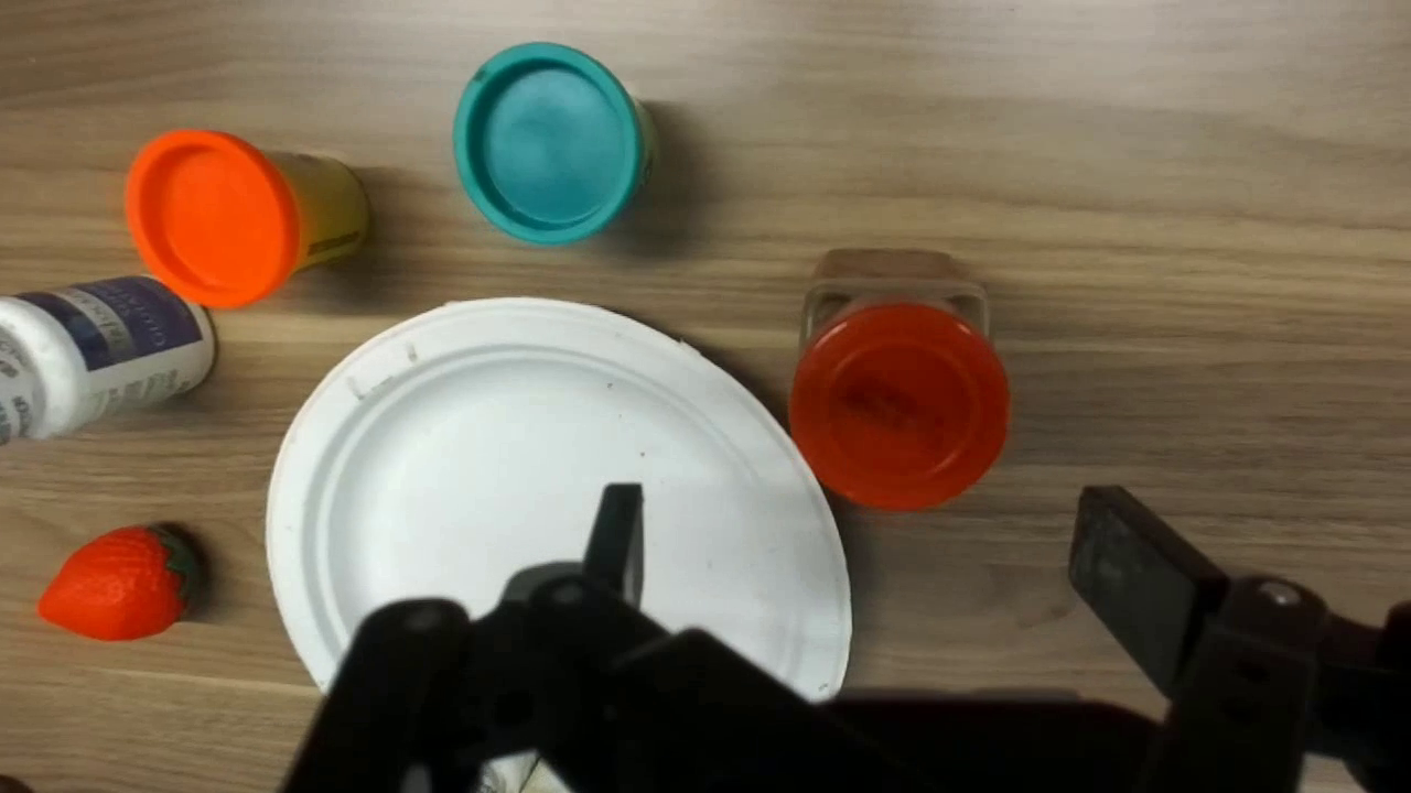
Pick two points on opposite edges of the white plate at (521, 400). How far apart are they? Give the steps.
True span: about 19.9 cm
Edges: (271, 490), (825, 502)
Span in the image = sqrt((825 - 271)^2 + (502 - 490)^2) = 554 px
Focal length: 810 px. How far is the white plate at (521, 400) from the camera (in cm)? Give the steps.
Distance = focal length * true span / span in the image = 810 * 19.9 / 554 = 29.1 cm
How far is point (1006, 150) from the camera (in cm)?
24.2
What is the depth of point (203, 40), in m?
0.275
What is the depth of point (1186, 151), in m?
0.234
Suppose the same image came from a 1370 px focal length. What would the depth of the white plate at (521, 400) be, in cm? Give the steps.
Distance = focal length * true span / span in the image = 1370 * 19.9 / 554 = 49.2 cm
